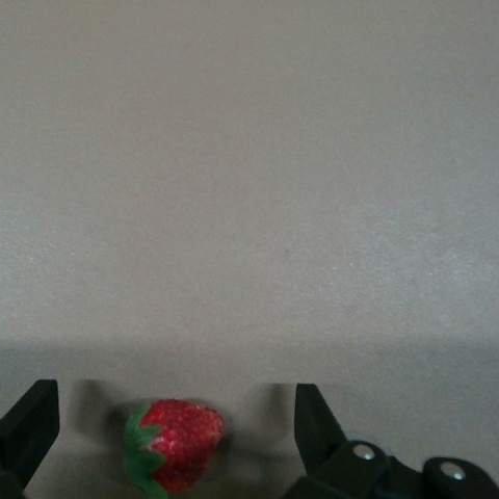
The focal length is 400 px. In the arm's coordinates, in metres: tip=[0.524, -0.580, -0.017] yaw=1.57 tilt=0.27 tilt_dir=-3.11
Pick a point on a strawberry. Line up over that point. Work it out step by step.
Strawberry: at (173, 437)
Going straight down, the gripper lands at: (177, 406)
Offset right in the picture ≈ 0.001 m
Offset up in the picture ≈ -0.006 m
Picture right, in the arm's axes = (cos(yaw), sin(yaw)) = (cos(1.57), sin(1.57)) = (0.001, 1.000)
Picture up, in the arm's axes = (-sin(yaw), cos(yaw)) = (-1.000, 0.001)
Move = offset right × picture right + offset up × picture up = 0.001 × (0.001, 1.000) + (-0.006) × (-1.000, 0.001) = (0.006, 0.001) m
New position = tip + move = (0.524, -0.580) + (0.006, 0.001) = (0.530, -0.579) m
Distance to move = √(0.006² + 0.001²) = 0.006 m
Lined up before the move (within 0.02 m)? 0.006 < 0.02, so yes
